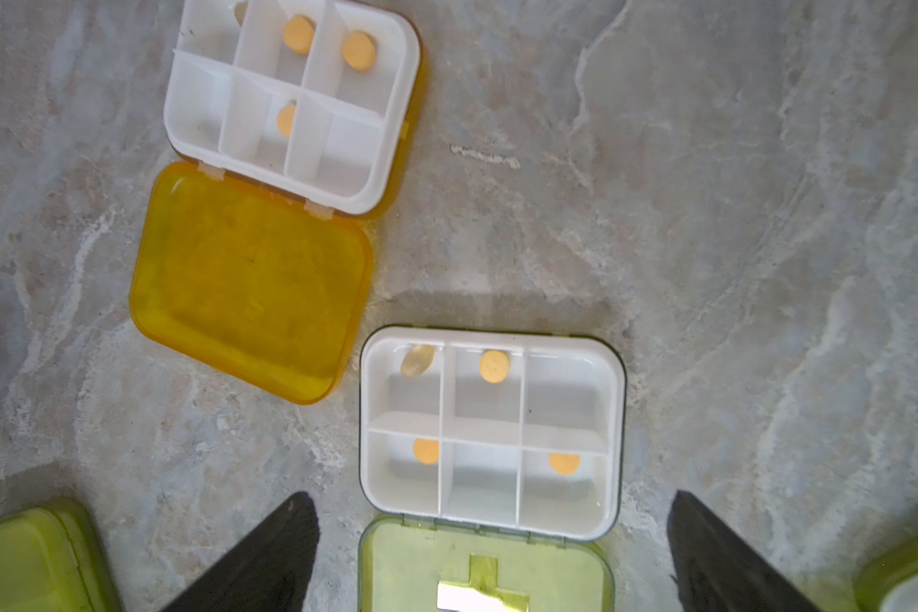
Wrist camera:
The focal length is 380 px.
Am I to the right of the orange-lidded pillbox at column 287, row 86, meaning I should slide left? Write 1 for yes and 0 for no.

1

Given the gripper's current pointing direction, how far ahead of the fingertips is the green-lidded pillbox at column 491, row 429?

~5.0 centimetres.

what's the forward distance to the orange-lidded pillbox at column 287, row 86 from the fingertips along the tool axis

~9.9 centimetres.

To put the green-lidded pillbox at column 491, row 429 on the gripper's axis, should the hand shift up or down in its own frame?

Down.

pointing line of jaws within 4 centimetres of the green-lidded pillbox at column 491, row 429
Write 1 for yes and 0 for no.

1

